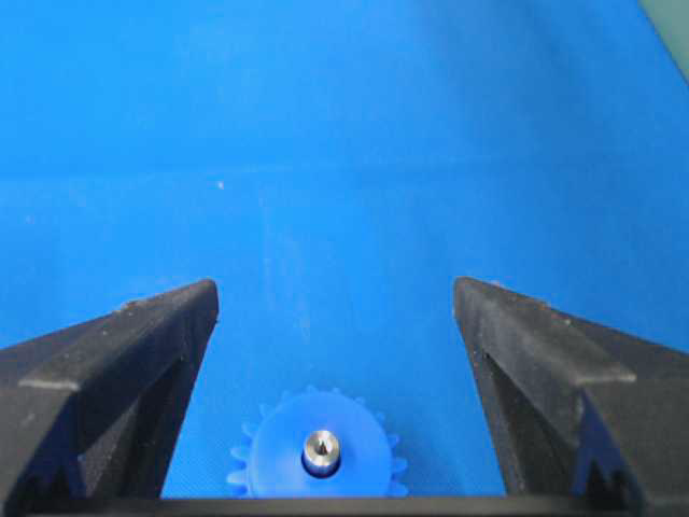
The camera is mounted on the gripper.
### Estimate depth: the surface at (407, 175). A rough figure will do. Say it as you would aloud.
Thirty-seven centimetres

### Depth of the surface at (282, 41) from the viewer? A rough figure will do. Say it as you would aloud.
Forty-two centimetres

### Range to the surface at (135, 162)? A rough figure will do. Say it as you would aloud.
Thirty-five centimetres

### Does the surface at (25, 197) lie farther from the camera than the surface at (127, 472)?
Yes

